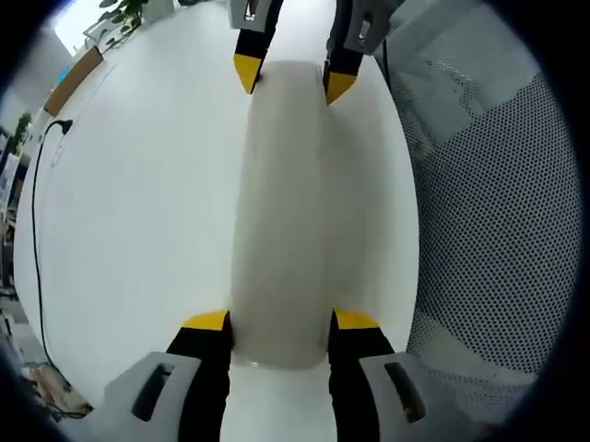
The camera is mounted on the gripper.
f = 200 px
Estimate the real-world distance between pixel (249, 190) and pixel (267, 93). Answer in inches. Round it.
3
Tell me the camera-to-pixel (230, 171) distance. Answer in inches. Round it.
6
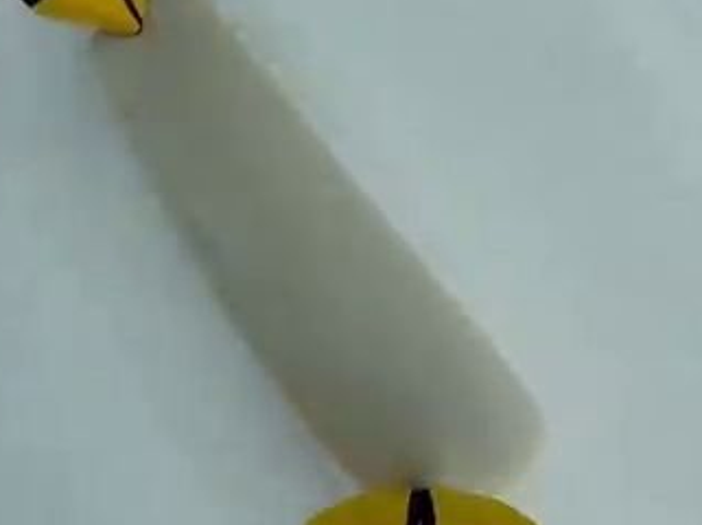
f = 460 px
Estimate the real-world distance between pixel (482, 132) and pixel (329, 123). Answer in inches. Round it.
2
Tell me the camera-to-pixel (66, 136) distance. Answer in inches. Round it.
8
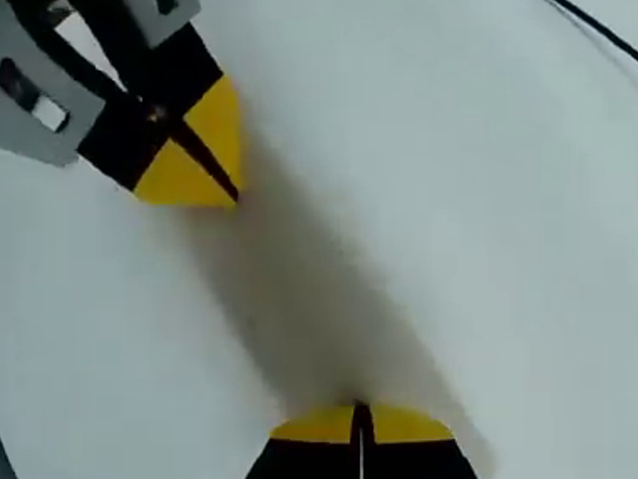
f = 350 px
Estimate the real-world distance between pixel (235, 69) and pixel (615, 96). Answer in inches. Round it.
10
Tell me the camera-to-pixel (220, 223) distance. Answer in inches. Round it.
7
